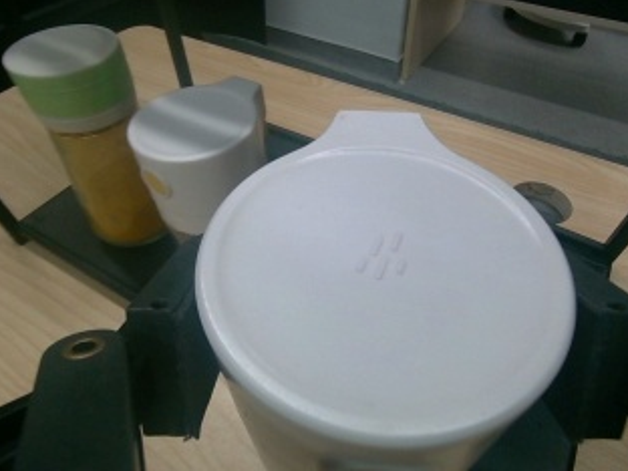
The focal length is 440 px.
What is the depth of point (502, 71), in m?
1.774
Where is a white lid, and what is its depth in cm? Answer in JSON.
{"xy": [387, 292], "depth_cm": 6.9}
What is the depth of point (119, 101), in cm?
26.1
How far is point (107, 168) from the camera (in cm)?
27.8
